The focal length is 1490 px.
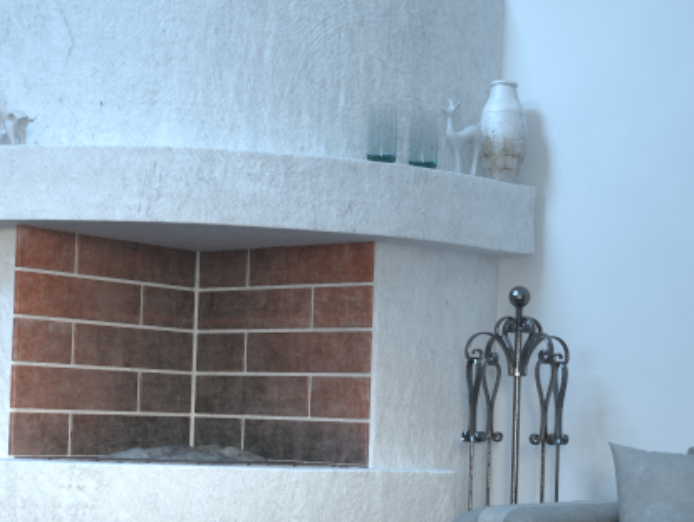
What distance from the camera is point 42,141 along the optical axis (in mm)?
4658

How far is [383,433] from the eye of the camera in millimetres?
4674

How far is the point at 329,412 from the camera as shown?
4.75m

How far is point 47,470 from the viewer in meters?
4.37

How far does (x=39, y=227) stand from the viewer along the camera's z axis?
4.64 m

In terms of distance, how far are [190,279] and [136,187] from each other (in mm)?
766

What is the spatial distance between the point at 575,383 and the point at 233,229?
1.23 metres

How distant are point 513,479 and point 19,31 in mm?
2080

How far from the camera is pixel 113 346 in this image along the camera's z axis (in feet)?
15.9

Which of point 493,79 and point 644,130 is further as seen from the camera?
point 493,79

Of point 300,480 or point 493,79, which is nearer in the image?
point 300,480

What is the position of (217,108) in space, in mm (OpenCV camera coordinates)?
(-398, -465, 4620)

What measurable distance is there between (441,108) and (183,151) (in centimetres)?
89

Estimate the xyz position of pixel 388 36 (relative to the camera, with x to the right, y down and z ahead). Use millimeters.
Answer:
(132, -714, 4821)

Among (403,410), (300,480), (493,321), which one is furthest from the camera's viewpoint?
(493,321)

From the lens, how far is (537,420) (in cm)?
491

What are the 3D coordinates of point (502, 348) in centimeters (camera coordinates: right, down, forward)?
(48, 27, 459)

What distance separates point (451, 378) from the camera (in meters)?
4.85

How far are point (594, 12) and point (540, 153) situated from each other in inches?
19.1

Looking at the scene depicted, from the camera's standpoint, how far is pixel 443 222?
4688mm

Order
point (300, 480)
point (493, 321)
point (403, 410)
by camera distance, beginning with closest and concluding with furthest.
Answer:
1. point (300, 480)
2. point (403, 410)
3. point (493, 321)

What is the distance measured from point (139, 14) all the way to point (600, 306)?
1.72 m
